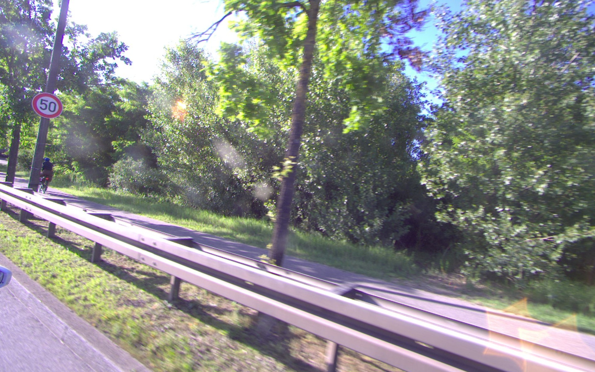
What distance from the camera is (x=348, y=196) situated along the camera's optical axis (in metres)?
9.05

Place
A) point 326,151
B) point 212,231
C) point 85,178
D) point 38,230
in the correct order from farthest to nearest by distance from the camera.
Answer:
point 85,178, point 326,151, point 212,231, point 38,230

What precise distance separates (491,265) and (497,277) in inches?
68.9

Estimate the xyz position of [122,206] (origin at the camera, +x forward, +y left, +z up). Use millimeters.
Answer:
(13430, 7741, -506)

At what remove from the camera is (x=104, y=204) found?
13.8 m

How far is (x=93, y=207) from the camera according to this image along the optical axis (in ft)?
40.3

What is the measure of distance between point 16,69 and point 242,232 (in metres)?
8.67

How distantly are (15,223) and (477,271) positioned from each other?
10.1 m

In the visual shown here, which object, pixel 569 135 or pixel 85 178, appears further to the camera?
pixel 85 178

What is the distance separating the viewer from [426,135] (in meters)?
6.46

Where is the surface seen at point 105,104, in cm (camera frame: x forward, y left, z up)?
(2562, 1620, 720)

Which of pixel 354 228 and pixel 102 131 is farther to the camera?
pixel 102 131

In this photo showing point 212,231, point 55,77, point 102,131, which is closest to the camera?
point 212,231

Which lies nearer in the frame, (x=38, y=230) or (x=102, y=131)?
(x=38, y=230)

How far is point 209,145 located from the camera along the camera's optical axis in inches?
557

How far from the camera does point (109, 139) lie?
25.8m

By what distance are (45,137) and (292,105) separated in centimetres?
3227

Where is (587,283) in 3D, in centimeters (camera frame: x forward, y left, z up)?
(704, -666, -197)

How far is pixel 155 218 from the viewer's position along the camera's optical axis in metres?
10.8

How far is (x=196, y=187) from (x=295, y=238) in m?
8.92

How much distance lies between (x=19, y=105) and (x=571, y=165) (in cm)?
1394

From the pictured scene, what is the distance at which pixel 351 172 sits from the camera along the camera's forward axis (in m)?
9.29

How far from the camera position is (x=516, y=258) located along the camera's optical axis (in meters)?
6.23
